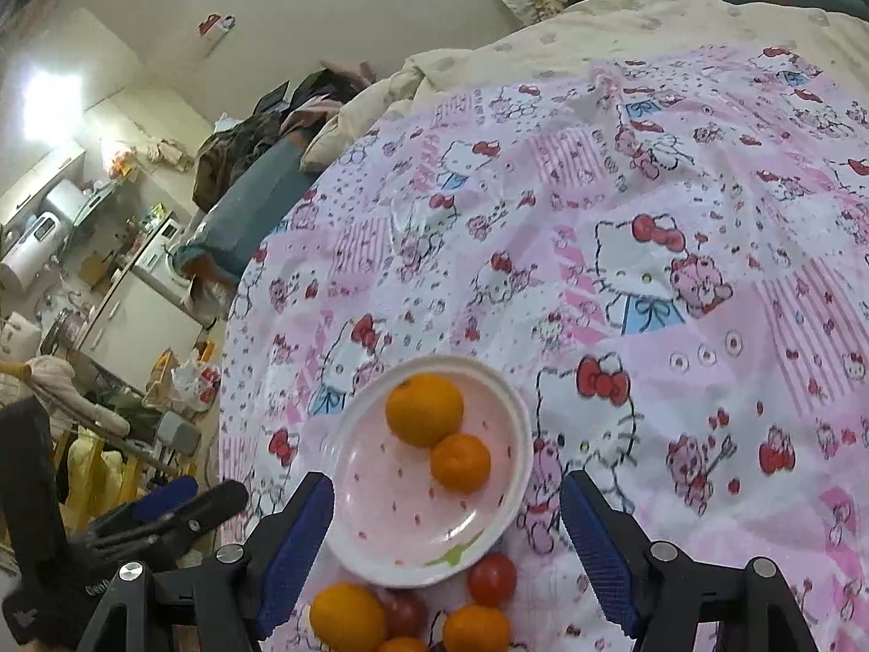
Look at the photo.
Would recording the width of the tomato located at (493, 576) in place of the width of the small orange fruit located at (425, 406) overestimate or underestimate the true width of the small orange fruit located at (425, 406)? Underestimate.
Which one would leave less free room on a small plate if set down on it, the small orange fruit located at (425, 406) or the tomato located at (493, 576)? The small orange fruit.
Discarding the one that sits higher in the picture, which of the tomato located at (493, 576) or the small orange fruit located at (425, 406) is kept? The tomato.
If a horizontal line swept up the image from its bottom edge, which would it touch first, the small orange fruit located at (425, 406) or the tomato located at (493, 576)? The tomato.
